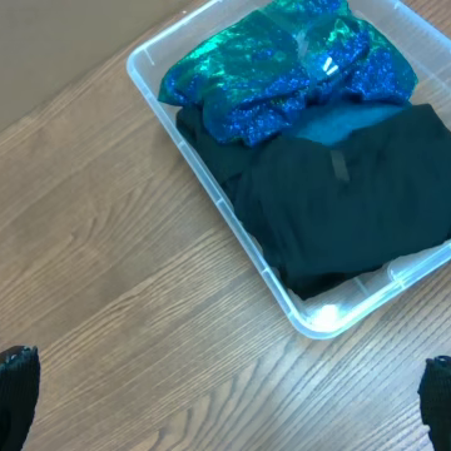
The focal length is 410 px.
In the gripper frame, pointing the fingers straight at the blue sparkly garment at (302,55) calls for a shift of 6.8 centimetres to the right and 4.7 centimetres up.
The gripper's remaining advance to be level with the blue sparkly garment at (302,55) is 36.7 centimetres.
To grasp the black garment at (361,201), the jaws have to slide right.
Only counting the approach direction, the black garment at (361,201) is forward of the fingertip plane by 25.3 centimetres.
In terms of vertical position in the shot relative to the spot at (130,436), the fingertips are further up.
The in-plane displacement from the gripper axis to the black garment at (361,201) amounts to 11.0 centimetres to the right and 6.2 centimetres down.
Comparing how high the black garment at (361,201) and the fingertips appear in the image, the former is higher.
